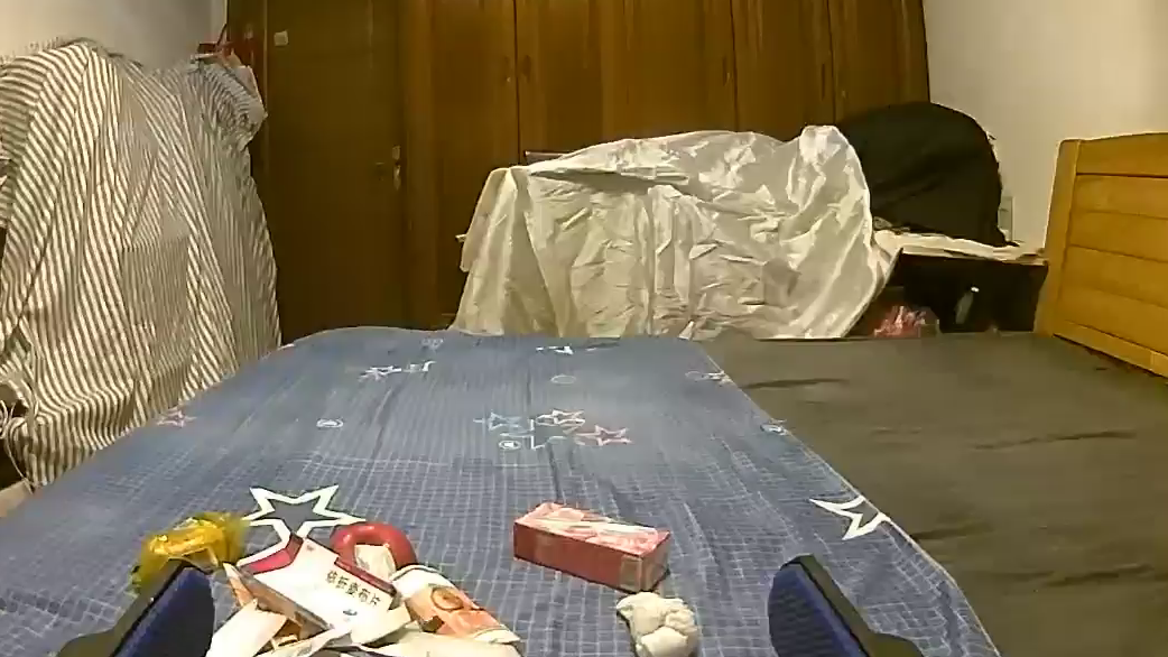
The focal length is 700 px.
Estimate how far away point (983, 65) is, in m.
1.61
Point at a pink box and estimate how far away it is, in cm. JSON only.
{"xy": [624, 555], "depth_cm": 52.5}
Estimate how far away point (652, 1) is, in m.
2.02
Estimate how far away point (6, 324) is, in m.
1.29
